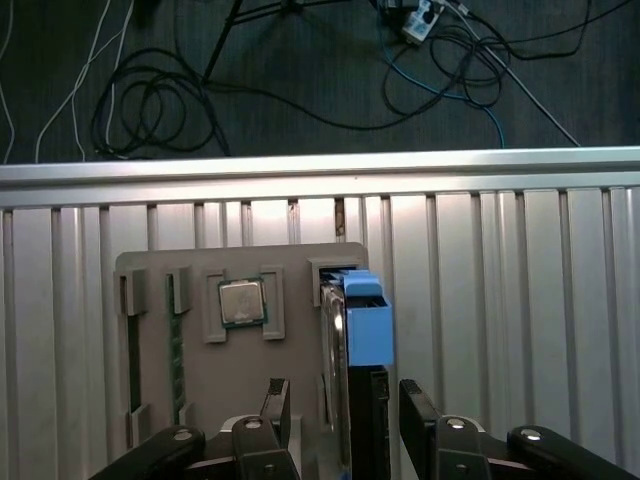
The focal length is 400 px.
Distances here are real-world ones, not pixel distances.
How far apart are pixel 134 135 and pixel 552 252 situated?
1.178 metres

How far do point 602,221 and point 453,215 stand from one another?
5.34 inches

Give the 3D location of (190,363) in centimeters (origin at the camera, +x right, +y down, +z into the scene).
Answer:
(-10.6, 9.7, 32.3)

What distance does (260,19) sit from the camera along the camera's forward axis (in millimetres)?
1203

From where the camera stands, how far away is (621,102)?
4.068ft

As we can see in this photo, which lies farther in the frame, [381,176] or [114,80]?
[114,80]

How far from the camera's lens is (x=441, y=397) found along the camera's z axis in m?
0.339

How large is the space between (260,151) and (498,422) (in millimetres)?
1012

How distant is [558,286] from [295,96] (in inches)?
40.28

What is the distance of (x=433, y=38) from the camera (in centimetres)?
122.4

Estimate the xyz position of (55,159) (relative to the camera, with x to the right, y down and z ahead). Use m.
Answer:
(-0.792, -0.256, 1.171)

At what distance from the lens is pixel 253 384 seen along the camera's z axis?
32.4cm

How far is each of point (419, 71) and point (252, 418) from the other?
1.295 m

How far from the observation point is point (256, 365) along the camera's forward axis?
0.324 m

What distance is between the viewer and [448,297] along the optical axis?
34.3 centimetres

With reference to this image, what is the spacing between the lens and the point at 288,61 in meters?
1.201

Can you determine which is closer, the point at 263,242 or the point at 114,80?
the point at 263,242

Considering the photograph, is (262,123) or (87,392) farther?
(262,123)

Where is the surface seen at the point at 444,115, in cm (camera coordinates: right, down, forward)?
(38.5, -40.0, 121.8)

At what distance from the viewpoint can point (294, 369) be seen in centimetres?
32.5

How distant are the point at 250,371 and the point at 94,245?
0.169 metres
